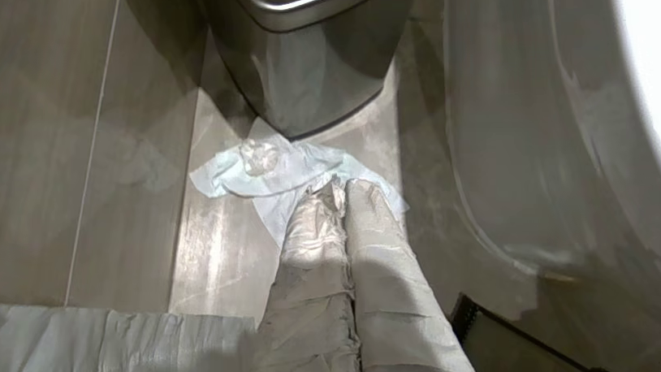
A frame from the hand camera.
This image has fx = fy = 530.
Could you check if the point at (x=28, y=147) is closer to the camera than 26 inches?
Yes.
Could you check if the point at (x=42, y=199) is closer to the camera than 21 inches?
Yes.
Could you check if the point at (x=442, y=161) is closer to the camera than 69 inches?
Yes.
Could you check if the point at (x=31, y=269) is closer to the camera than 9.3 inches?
No.
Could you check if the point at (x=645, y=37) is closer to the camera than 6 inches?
No.
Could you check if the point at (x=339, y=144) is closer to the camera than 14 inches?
No.
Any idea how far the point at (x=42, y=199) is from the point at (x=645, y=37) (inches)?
14.2
